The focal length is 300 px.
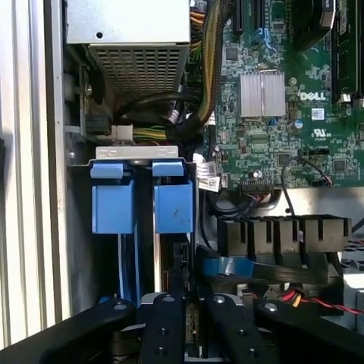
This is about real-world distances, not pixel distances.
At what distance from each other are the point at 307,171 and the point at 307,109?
0.063m

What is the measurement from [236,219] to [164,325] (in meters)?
0.171

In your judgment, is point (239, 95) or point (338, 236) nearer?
point (338, 236)

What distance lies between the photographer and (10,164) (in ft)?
1.002

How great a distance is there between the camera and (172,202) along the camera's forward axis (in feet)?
0.538

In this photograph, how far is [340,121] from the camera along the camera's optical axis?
1.029 feet

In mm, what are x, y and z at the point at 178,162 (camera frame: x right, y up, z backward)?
(-2, 11, -164)

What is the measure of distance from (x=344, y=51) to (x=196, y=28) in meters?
0.146

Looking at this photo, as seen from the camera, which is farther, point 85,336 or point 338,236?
point 338,236

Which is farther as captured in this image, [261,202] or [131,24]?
[261,202]

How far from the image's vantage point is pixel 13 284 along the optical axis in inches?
12.23

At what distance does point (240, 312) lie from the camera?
98 millimetres

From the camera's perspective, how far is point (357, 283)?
0.235 metres

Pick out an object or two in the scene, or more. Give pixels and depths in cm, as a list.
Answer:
- blue carriers (142,206): 19.1 cm

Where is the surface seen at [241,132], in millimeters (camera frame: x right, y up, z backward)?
(60, 50, -304)

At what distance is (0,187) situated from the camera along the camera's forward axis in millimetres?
303

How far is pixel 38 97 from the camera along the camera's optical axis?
1.010ft

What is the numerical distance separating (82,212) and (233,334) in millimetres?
115
